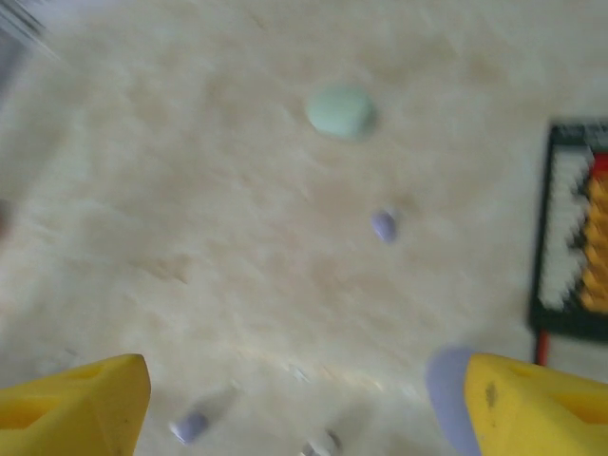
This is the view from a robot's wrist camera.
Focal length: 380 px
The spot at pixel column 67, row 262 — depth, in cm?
41.4 cm
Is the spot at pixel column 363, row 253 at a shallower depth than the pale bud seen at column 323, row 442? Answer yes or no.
no
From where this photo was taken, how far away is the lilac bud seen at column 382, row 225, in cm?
27.5 cm
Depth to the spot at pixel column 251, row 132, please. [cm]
38.2 cm
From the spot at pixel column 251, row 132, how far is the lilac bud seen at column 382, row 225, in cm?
18.2 cm
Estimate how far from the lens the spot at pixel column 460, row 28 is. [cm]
33.2 cm
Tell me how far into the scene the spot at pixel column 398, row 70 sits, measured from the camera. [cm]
34.0 cm
